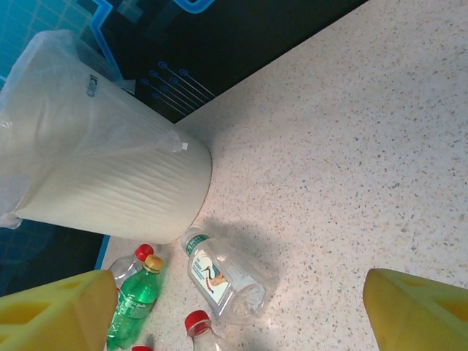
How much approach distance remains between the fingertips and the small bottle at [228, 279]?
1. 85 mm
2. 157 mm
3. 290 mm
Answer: 2.
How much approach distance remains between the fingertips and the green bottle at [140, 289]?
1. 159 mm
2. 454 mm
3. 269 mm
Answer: 3.
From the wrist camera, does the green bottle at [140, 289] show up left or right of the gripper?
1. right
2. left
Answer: 2.
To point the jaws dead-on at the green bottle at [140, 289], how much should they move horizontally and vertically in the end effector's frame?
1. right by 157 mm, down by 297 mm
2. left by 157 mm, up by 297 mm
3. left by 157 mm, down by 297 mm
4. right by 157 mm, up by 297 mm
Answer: 3.
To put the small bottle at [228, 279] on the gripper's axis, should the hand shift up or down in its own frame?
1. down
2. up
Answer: 1.
